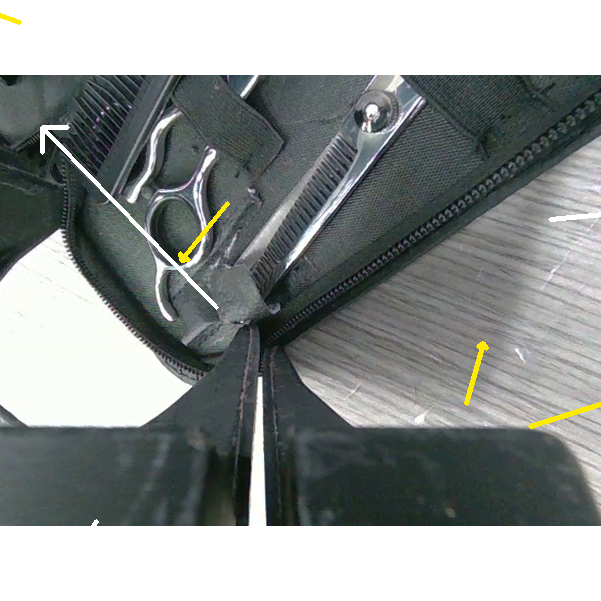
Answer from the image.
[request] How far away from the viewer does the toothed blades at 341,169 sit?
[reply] 118 mm
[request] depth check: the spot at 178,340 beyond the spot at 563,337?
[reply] yes
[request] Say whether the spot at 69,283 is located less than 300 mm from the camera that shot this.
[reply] yes
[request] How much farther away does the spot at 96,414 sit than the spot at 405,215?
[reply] 100 mm
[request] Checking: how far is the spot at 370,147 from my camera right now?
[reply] 113 mm
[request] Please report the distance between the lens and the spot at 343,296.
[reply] 129 mm
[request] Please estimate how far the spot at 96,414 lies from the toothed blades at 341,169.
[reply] 169 mm
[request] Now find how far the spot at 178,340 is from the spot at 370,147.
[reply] 91 mm
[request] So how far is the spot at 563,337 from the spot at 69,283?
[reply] 182 mm
